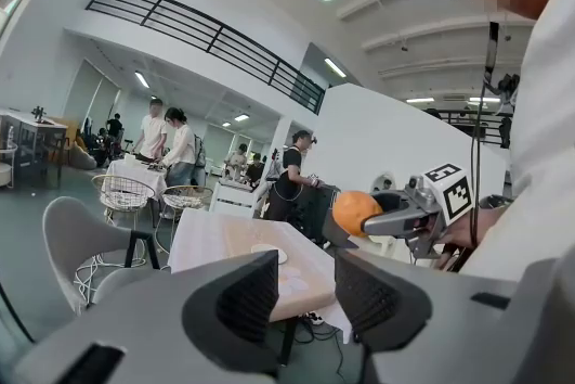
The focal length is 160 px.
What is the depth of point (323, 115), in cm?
414.8
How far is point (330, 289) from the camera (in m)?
0.506
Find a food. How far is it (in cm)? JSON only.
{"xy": [353, 207], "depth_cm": 23.3}
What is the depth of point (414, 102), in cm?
606.9
